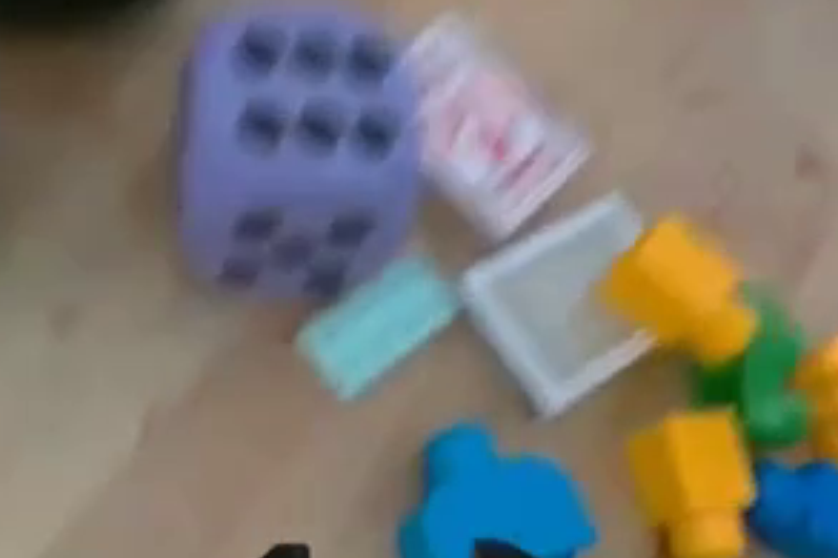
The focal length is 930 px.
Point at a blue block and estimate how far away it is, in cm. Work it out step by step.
Position in the image: (487, 516)
Endpoints: (397, 533), (576, 483)
Apparent size = √((576 - 397)² + (533 - 483)²) = 186 px
Real size ≈ 6.8 cm
Distance from the camera = focal length × real size / apparent size = 930 × 6.8 / 186 = 34.0 cm
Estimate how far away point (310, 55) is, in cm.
31.4
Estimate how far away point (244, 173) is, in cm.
29.8
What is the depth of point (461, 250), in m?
0.397
